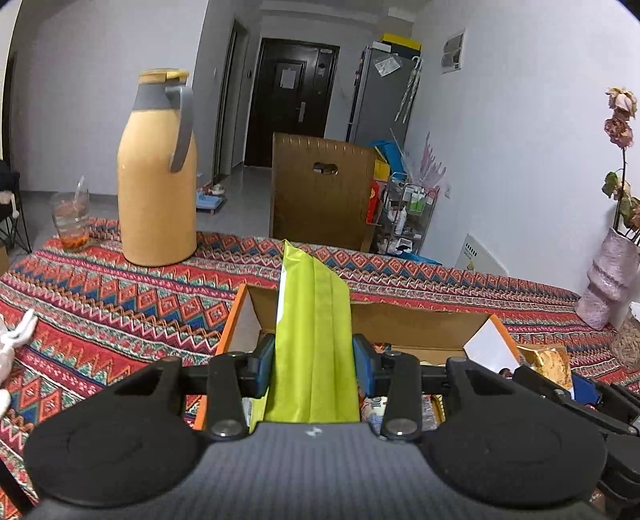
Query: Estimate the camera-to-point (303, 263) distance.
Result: ~179 millimeters
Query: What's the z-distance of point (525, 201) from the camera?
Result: ~1002 millimeters
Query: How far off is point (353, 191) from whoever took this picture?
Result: ~1087 millimeters
